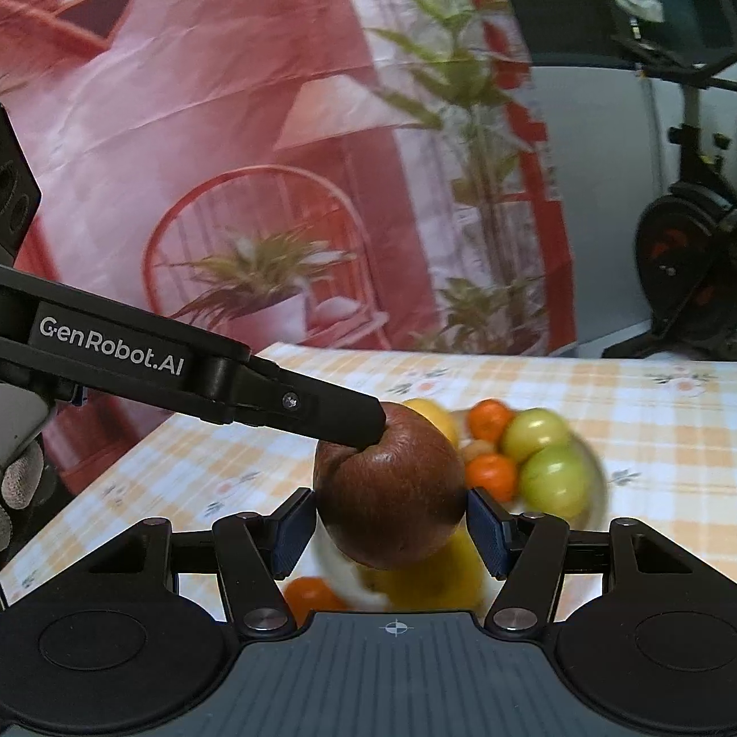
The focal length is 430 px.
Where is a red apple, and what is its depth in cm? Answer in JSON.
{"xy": [389, 501], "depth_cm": 12.2}
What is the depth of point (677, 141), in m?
0.821
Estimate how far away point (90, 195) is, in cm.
51.5
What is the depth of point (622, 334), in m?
1.392
